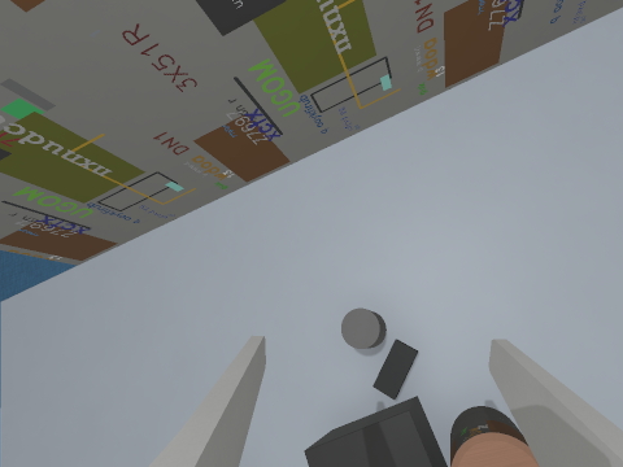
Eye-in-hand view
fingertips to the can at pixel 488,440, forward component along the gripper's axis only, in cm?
7.9
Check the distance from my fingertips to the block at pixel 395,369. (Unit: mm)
254
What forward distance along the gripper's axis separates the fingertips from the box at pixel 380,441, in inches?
4.9
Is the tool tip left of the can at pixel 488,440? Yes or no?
yes
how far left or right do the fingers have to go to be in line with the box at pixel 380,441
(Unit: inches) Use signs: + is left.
-0.7
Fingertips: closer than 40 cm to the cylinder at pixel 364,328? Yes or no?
yes
